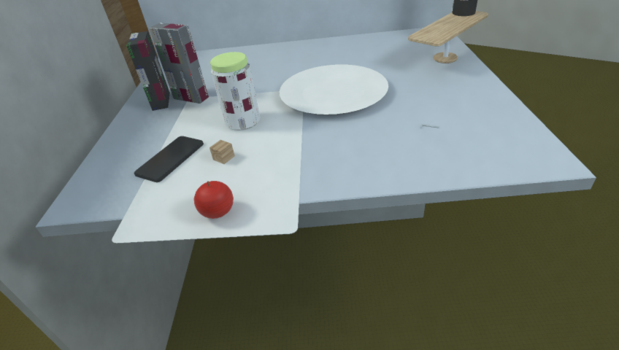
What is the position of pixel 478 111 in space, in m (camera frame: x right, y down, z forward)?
(0.363, -0.137, 0.814)

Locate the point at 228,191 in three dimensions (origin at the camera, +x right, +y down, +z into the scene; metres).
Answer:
(-0.131, 0.027, 0.611)

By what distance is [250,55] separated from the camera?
118.6cm

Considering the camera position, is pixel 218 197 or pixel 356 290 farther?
pixel 356 290

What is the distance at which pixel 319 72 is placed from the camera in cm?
101.2

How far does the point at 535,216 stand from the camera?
1.736m

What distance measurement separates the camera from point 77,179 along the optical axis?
29.69 inches

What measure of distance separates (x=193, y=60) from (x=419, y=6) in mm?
738

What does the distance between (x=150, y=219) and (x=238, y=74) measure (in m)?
0.328

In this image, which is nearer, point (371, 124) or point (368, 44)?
point (371, 124)

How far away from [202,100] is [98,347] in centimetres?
71.4

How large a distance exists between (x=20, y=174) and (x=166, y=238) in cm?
44.3

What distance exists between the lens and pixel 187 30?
869 millimetres

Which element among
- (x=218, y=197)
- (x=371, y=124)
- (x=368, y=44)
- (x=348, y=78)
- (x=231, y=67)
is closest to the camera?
(x=218, y=197)

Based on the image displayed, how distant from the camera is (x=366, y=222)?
1803 mm

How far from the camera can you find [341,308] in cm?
146.8

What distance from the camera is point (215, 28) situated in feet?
4.008
